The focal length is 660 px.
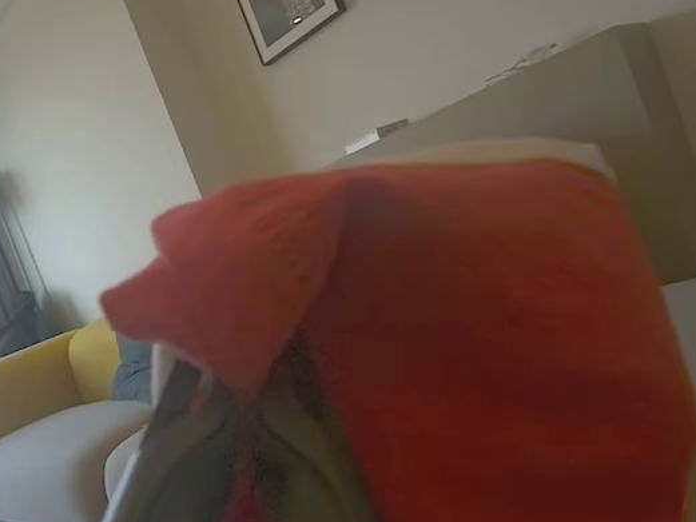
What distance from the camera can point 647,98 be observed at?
1494mm

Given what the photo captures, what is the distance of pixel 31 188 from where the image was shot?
10.299ft

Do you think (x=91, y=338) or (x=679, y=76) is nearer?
(x=679, y=76)

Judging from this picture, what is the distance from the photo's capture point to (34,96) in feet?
9.53

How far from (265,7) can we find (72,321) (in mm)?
1875

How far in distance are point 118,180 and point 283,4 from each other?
1.01 metres

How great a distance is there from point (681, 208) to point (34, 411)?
242.2 cm

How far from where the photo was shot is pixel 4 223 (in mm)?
3403

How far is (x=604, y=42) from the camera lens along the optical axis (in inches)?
58.01

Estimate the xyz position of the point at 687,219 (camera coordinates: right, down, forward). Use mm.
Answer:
(708, -88, 1470)

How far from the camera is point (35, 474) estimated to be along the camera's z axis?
1.92m

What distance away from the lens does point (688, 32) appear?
1.59 meters

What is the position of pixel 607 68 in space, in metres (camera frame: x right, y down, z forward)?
(0.551, -0.415, 1.474)

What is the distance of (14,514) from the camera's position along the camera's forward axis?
2.10 metres

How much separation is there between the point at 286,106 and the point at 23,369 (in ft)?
5.08

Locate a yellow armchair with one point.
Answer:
[14,426]
